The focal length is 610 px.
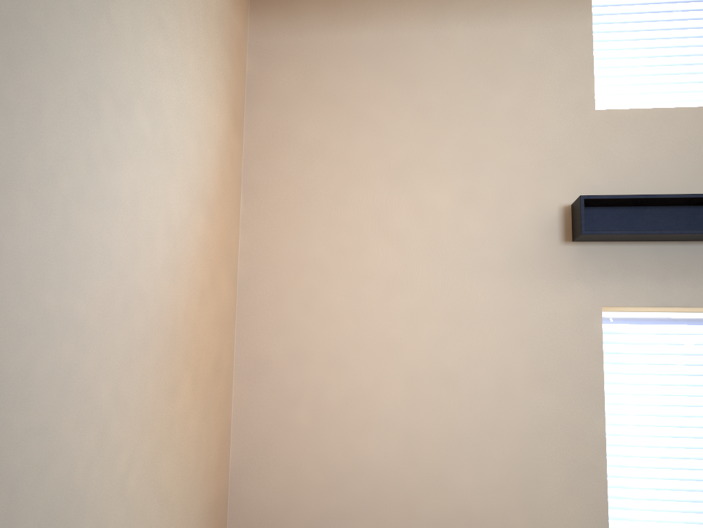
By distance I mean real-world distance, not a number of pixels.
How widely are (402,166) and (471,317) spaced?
38.5 inches

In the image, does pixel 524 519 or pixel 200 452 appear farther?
pixel 524 519

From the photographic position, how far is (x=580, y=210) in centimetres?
326

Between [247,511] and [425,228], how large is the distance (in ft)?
6.30

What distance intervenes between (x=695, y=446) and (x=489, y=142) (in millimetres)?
2141

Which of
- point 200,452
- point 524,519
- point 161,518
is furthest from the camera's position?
point 524,519

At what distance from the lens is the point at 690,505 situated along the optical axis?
3.53m

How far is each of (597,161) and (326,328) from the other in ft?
5.99

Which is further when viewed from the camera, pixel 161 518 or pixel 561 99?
pixel 561 99

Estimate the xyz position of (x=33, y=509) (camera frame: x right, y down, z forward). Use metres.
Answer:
(-0.92, 0.66, 1.76)

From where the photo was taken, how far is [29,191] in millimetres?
1736

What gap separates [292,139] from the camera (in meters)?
3.72

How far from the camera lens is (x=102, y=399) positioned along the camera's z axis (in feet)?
7.00

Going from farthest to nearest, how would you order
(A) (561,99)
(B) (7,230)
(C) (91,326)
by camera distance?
(A) (561,99) → (C) (91,326) → (B) (7,230)

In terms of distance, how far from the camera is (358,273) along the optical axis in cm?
357

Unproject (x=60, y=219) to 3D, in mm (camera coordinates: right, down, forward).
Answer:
(-902, -187, 1885)

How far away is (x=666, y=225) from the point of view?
3.36 metres

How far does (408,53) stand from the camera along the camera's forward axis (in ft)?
12.1

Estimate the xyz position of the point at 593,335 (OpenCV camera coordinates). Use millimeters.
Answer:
(1338, 304, 3364)

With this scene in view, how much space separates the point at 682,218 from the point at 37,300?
319 cm

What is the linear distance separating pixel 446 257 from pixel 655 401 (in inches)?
59.7

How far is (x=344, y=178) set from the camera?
3650mm

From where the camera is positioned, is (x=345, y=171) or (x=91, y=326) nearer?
(x=91, y=326)
